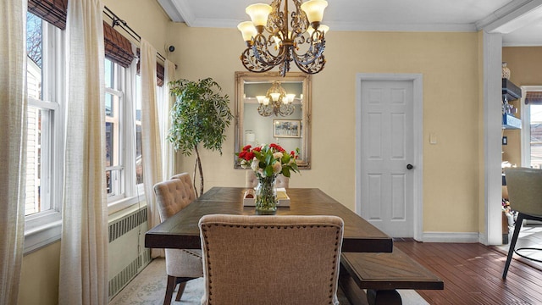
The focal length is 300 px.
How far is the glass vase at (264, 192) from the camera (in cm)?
182.2
